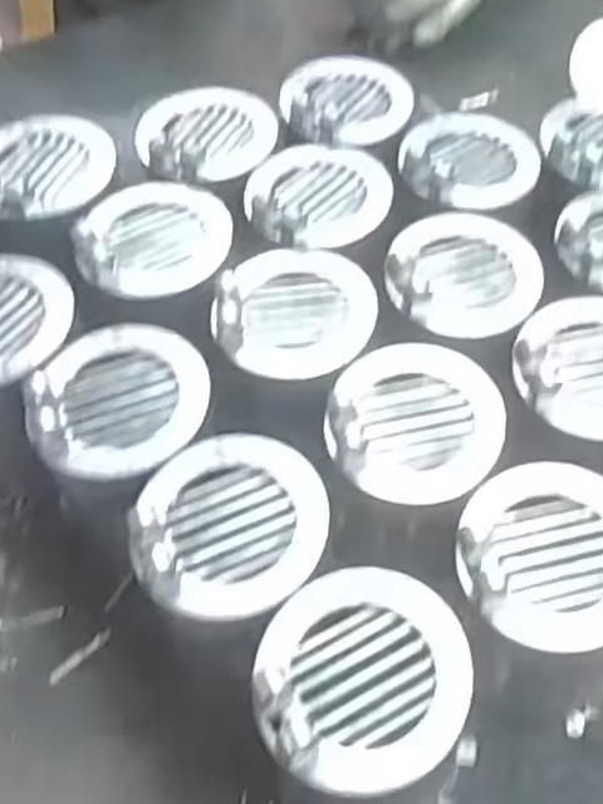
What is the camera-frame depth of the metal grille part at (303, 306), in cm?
49.3
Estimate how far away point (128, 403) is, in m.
0.443
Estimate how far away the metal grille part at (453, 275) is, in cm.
51.1
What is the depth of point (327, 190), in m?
0.535
